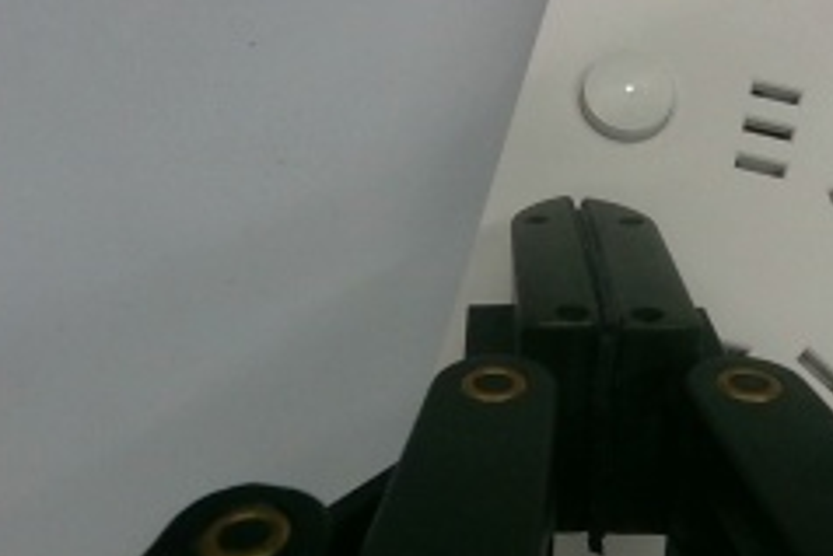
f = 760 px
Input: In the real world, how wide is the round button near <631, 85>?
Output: 1.3 cm
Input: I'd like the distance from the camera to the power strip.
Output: 10.8 cm
